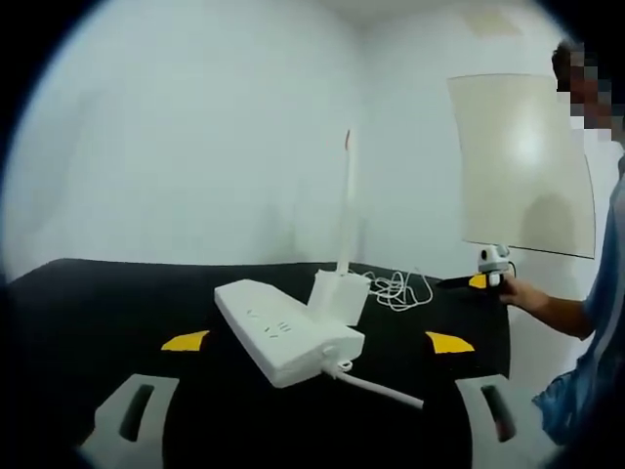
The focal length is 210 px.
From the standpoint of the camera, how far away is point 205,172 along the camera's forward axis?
0.535m

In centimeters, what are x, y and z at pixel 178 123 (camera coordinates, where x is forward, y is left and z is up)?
(44.3, 42.8, 35.0)

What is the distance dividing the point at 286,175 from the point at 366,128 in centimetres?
54.2

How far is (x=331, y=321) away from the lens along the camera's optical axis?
0.664 feet

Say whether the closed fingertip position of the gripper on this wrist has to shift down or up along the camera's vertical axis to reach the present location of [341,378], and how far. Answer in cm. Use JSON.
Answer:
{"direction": "down", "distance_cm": 6.6}

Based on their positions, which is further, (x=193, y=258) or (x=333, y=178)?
(x=333, y=178)

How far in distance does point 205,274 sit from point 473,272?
2.775 feet

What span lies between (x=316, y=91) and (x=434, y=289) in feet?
3.035

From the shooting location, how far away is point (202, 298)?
301mm

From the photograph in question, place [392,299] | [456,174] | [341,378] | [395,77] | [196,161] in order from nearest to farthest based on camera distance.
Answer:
[341,378] → [392,299] → [196,161] → [456,174] → [395,77]

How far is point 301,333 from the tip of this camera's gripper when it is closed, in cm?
6.2

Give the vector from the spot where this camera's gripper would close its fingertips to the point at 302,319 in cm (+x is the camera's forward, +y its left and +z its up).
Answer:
(7.9, 1.5, -3.3)

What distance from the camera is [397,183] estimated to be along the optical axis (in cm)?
82.7

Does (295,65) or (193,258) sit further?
(295,65)

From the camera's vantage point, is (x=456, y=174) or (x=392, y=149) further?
(x=392, y=149)

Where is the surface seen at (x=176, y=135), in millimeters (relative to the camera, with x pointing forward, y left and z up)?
(448, 427, 310)

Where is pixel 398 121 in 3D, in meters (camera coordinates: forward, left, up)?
(0.804, -0.374, 0.551)

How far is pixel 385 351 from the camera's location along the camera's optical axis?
20.1 cm

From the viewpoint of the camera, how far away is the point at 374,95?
2.944 feet

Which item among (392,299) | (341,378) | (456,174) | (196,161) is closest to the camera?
(341,378)

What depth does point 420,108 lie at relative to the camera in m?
0.716

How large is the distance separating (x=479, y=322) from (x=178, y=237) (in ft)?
2.443

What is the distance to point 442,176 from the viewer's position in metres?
0.675

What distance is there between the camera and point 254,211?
0.664 meters

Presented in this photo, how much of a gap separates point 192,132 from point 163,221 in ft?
0.924

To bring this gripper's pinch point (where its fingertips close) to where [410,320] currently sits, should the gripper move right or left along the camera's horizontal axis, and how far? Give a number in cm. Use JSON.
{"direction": "right", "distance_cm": 14.9}

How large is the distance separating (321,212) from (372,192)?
0.266 meters
